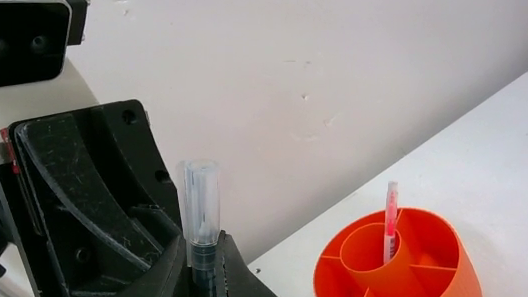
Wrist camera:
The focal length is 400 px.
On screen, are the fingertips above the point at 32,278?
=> Yes.
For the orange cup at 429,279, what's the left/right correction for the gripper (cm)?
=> Best guess: 19.8 centimeters right.
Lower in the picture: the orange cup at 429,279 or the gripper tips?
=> The orange cup at 429,279 is lower in the picture.
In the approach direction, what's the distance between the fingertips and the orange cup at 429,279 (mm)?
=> About 87 millimeters, forward only.
